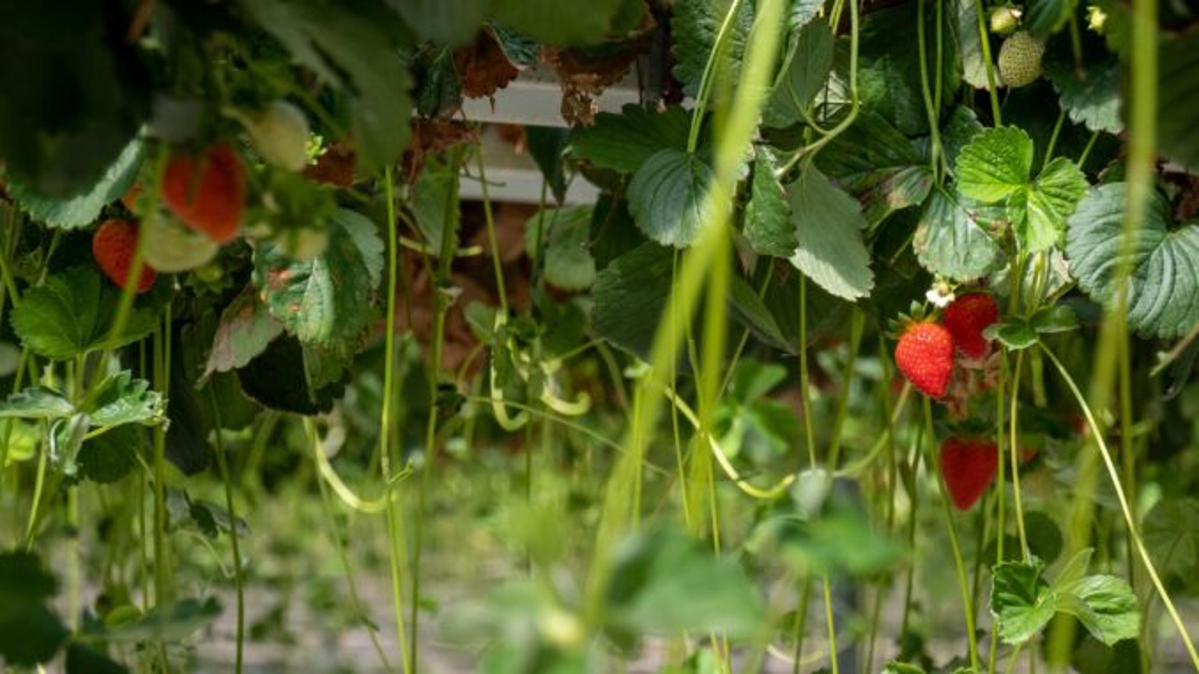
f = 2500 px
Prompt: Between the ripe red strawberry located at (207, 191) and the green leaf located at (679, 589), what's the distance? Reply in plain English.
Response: The straight-line distance between the ripe red strawberry located at (207, 191) and the green leaf located at (679, 589) is 28.7 centimetres.

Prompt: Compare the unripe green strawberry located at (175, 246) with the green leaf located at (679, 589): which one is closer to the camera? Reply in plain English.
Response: In this photo, of the unripe green strawberry located at (175, 246) and the green leaf located at (679, 589), the one closer to the camera is the green leaf.

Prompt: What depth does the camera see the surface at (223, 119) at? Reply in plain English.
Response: The distance from the camera to the surface at (223, 119) is 105.1 centimetres.

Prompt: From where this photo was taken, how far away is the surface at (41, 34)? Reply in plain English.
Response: From the viewpoint of this photo, the surface at (41, 34) is 95.3 centimetres away.

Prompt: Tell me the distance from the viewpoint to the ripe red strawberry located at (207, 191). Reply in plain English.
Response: In this image, the depth of the ripe red strawberry located at (207, 191) is roughly 102.2 centimetres.

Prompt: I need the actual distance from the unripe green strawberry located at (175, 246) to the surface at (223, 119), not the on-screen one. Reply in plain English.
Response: Between the unripe green strawberry located at (175, 246) and the surface at (223, 119), the distance is 6.1 centimetres.

